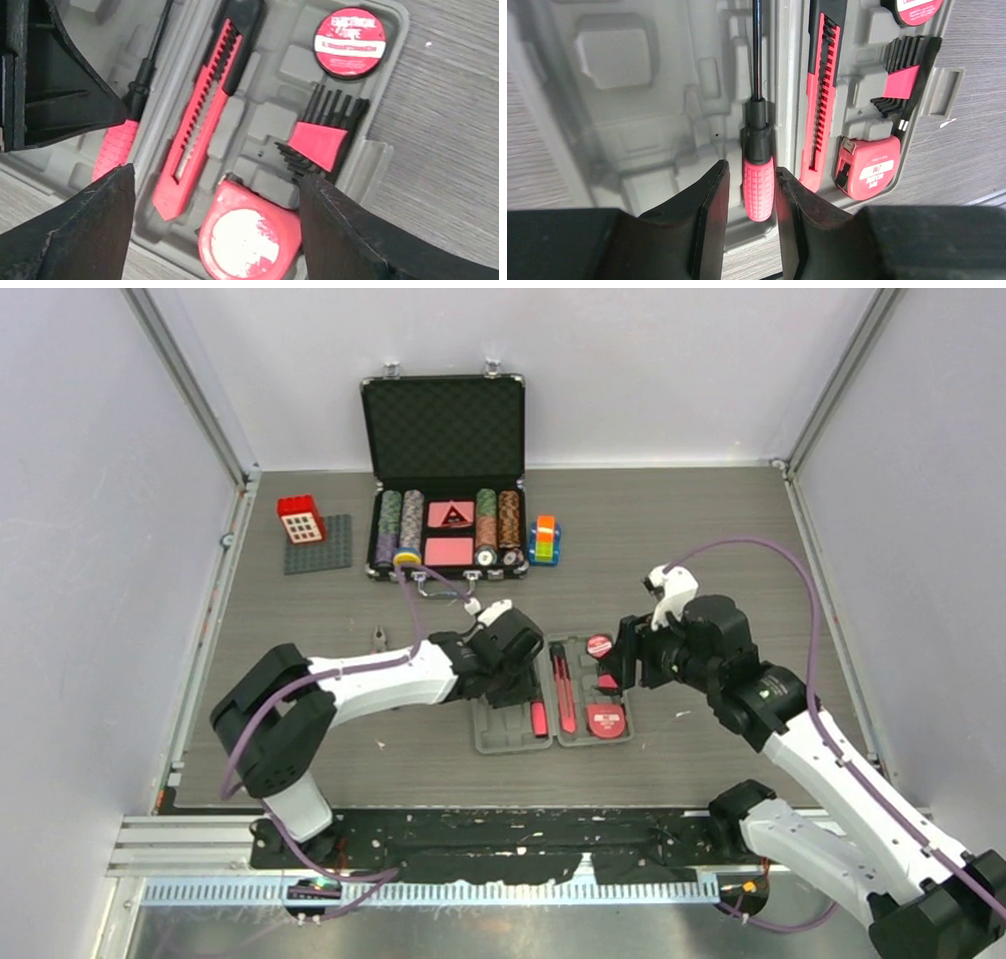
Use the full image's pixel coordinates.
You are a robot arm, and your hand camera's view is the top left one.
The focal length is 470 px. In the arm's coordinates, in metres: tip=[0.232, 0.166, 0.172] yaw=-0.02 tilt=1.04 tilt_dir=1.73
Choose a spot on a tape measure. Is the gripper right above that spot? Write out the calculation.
Tape measure: at (250, 238)
Going straight down, the gripper lands at: (285, 185)
Offset right in the picture ≈ -0.021 m
Offset up in the picture ≈ -0.031 m
Picture right, in the arm's axes = (cos(yaw), sin(yaw)) = (cos(-0.02), sin(-0.02)) = (1.000, -0.020)
Picture up, in the arm's axes = (-sin(yaw), cos(yaw)) = (0.020, 1.000)
Move = offset right × picture right + offset up × picture up = -0.021 × (1.000, -0.020) + (-0.031) × (0.020, 1.000) = (-0.022, -0.031) m
Target = tip + move = (0.232, 0.166) + (-0.022, -0.031) = (0.210, 0.135) m
Distance to move = √((-0.022)² + (-0.031)²) = 0.038 m
Lined up (within 0.02 m)? 0.038 ≥ 0.02, so no
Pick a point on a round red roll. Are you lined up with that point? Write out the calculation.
Round red roll: at (350, 43)
Going straight down, the gripper lands at: (285, 185)
Offset right in the picture ≈ 0.040 m
Offset up in the picture ≈ 0.085 m
Picture right, in the arm's axes = (cos(yaw), sin(yaw)) = (cos(-0.02), sin(-0.02)) = (1.000, -0.020)
Picture up, in the arm's axes = (-sin(yaw), cos(yaw)) = (0.020, 1.000)
Move = offset right × picture right + offset up × picture up = 0.040 × (1.000, -0.020) + 0.085 × (0.020, 1.000) = (0.042, 0.084) m
Target = tip + move = (0.232, 0.166) + (0.042, 0.084) = (0.274, 0.250) m
Distance to move = √(0.042² + 0.084²) = 0.094 m
Lined up (within 0.02 m)? 0.094 ≥ 0.02, so no
